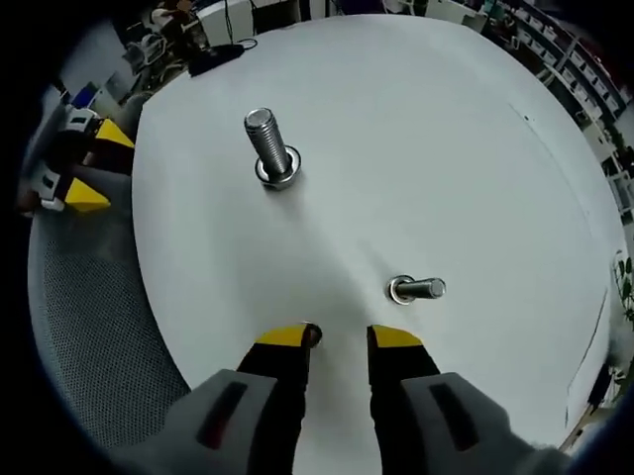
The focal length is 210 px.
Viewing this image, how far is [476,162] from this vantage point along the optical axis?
167 millimetres

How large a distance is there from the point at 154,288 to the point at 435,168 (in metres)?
0.287

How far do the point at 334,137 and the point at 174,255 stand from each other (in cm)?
18.2

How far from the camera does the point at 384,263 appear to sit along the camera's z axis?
0.476 ft

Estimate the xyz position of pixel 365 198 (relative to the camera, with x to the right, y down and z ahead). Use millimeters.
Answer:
(28, -30, 159)

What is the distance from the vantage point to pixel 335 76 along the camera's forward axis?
0.673 ft

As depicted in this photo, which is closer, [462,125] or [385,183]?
[385,183]

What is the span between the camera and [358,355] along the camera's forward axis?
129 mm

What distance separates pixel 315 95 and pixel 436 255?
0.204 metres

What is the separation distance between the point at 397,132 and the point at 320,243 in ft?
0.431

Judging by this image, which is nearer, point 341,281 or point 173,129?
point 341,281

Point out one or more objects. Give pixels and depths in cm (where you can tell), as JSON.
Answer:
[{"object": "large threaded stud", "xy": [269, 145], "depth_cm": 12.1}, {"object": "small dark washer", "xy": [311, 333]}]

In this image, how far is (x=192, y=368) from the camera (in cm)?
12.5

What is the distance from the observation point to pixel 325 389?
12.2 centimetres

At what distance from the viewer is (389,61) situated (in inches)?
8.60

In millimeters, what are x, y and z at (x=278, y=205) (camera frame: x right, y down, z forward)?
(-39, -25, 159)

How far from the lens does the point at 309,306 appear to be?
0.139 meters

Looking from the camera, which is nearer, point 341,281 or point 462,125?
point 341,281
